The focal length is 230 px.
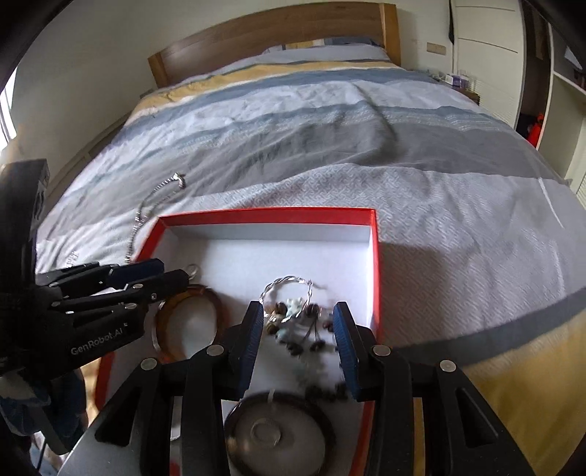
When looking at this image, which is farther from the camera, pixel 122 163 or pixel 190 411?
pixel 122 163

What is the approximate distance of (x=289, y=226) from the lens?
0.582 feet

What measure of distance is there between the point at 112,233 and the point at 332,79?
78.2 cm

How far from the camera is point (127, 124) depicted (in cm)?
94.2

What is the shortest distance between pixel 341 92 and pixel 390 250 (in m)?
0.48

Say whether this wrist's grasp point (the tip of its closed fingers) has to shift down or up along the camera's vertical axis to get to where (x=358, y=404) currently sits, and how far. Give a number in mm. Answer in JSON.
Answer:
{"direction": "down", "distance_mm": 58}

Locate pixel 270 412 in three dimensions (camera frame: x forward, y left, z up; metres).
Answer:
(0.118, 0.018, -0.105)

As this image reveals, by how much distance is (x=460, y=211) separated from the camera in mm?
177

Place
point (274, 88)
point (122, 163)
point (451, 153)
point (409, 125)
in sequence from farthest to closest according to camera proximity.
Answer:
1. point (274, 88)
2. point (122, 163)
3. point (409, 125)
4. point (451, 153)

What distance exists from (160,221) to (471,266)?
28.9 centimetres

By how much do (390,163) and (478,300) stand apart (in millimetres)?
176

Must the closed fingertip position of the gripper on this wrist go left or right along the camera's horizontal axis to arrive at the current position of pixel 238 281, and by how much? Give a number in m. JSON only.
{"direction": "left", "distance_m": 0.050}

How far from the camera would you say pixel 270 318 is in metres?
0.16

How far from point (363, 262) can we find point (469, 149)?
27.0 cm

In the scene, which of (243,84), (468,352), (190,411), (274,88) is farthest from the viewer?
(243,84)

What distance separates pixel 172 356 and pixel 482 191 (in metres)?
0.35

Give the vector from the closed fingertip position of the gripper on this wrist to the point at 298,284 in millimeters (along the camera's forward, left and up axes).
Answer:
(39, 1, 10)

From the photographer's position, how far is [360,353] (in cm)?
7.8

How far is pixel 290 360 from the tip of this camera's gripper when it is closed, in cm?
3.8

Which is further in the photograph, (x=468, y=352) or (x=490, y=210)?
(x=490, y=210)

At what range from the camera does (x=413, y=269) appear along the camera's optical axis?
156 mm

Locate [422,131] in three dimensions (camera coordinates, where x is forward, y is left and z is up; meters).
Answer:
(0.285, -0.198, 0.189)

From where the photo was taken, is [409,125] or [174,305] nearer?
[174,305]

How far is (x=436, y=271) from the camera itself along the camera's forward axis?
151 millimetres

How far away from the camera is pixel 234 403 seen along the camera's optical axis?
124mm

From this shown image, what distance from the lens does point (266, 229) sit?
0.18 metres

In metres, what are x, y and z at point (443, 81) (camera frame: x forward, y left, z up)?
(0.990, -1.015, 1.173)
